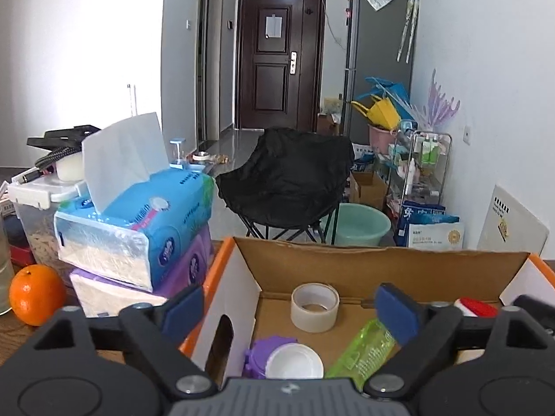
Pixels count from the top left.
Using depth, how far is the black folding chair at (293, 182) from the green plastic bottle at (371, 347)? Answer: 1322 millimetres
